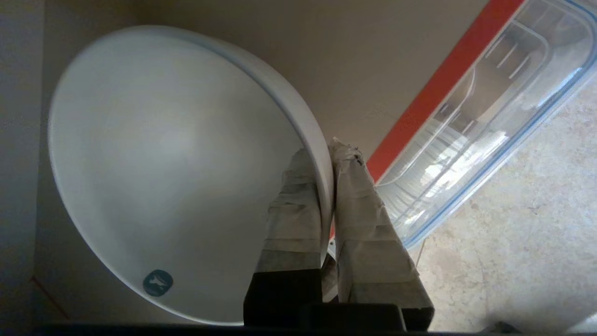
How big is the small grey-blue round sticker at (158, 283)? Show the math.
Physical size ≈ 1.2 cm
Edge pixels: (149, 274), (166, 291)
Size in the image = sqrt((166 - 149)^2 + (291 - 274)^2) = 24 px
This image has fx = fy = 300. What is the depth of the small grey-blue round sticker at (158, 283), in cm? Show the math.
Distance from the camera = focal length * physical size / size in the image = 300 * 1.2 / 24 = 15.0 cm
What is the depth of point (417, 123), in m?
0.131
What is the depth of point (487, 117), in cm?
28.1
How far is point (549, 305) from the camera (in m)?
0.553
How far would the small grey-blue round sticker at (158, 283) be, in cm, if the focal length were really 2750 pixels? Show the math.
Distance from the camera = focal length * physical size / size in the image = 2750 * 1.2 / 24 = 137.5 cm
